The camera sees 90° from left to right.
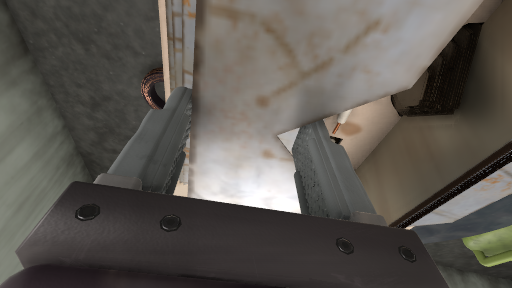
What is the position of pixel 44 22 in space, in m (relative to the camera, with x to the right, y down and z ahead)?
(-0.822, -0.472, 1.001)

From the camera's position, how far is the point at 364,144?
0.33 meters

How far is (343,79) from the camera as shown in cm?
11.7

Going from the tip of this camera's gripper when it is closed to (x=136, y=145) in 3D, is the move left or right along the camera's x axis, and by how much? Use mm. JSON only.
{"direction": "left", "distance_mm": 37}

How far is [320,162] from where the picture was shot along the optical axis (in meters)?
0.11

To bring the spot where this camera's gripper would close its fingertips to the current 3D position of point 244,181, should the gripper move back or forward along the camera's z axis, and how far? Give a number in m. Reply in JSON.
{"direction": "forward", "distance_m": 0.033}

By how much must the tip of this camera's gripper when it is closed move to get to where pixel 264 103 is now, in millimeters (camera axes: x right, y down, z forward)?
(10, -7, -22)

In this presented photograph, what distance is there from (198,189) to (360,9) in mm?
159

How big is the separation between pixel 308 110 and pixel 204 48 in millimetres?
58

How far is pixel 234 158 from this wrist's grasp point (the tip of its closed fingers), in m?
0.03

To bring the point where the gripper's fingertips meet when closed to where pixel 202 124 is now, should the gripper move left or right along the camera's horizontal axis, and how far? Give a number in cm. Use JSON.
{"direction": "left", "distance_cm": 2.5}

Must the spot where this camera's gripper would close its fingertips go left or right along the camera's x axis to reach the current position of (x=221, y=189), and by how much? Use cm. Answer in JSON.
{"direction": "left", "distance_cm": 2.1}

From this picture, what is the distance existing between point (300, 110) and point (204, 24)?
6.1 centimetres

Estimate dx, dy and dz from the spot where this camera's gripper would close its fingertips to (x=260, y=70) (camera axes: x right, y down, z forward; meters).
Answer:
(0.008, -0.020, -0.036)

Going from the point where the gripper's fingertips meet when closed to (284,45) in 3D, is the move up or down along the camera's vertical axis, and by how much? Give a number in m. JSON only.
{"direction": "up", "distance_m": 0.028}

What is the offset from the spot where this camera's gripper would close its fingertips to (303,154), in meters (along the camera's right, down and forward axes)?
(0.031, 0.019, -0.013)

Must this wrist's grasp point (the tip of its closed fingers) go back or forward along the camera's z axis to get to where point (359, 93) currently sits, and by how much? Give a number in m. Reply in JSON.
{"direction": "back", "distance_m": 0.032}

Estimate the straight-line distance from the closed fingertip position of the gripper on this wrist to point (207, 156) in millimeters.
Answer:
37

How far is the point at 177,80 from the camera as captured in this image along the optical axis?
0.852 ft

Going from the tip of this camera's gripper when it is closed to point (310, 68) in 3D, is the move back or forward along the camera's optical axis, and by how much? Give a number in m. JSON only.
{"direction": "back", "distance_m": 0.039}
